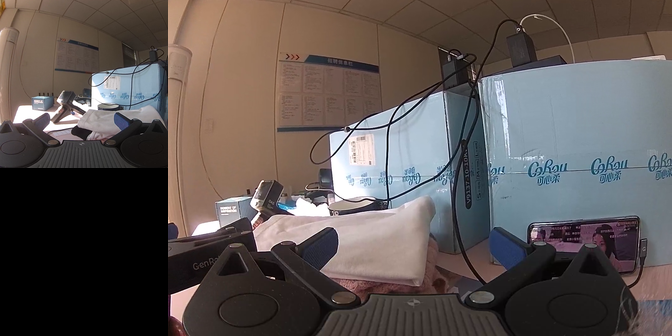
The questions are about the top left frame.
The camera is separated from the white folded garment at pixel column 108, row 120 by 23.8cm.
Between the spot at column 94, row 39 and the table at pixel column 29, row 110, the one lying at greater depth is the spot at column 94, row 39.
From the lens, the small blue box at pixel column 42, row 105 is about 64.4cm away.
